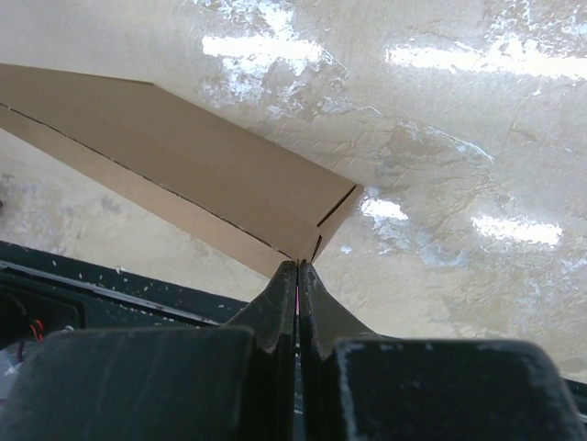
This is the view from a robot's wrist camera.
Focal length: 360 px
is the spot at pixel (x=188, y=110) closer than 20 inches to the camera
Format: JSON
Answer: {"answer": true}
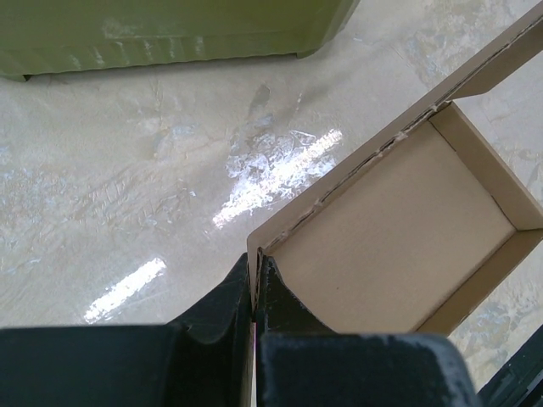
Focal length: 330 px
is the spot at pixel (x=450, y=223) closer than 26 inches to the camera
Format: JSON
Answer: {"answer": true}
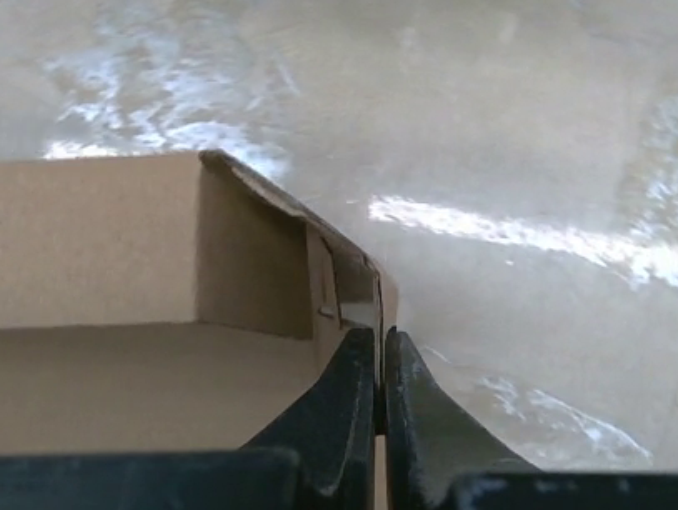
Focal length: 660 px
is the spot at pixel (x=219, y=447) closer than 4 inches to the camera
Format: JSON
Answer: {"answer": false}
